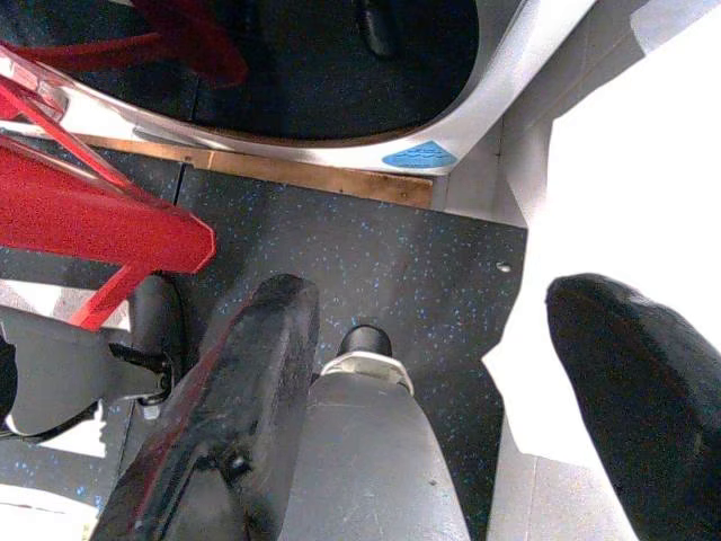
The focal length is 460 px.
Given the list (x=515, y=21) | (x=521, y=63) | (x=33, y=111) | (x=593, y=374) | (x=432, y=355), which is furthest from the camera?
(x=432, y=355)

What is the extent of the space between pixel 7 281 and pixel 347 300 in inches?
19.28

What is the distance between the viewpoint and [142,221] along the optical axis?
49.6 cm

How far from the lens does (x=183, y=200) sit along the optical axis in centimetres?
64.9

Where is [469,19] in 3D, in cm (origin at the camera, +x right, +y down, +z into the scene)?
(7.6, -17.3, 31.7)

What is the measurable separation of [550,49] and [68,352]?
47.1 cm

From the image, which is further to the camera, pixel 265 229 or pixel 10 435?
pixel 265 229

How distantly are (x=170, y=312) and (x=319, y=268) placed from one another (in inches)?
8.23

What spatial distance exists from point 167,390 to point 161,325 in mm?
85

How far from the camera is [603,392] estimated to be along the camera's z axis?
8.1 cm

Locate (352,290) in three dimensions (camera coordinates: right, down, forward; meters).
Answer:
(-0.013, 0.033, 0.636)

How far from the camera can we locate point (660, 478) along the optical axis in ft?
0.217

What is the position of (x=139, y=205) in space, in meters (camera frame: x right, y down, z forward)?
(-0.245, -0.067, 0.499)

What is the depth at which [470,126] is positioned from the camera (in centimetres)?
52.0

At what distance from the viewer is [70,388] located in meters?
0.375

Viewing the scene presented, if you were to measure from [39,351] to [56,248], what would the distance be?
10.4 centimetres

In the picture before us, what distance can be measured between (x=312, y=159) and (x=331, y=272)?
0.174 meters

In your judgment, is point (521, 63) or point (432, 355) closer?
point (521, 63)

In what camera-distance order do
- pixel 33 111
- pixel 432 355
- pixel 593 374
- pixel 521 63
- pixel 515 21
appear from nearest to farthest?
pixel 593 374 < pixel 515 21 < pixel 521 63 < pixel 33 111 < pixel 432 355

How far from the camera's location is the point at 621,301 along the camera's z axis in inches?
3.03

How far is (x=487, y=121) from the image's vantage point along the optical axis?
50.6 cm

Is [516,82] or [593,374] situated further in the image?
[516,82]

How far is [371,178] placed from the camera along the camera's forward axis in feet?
2.378
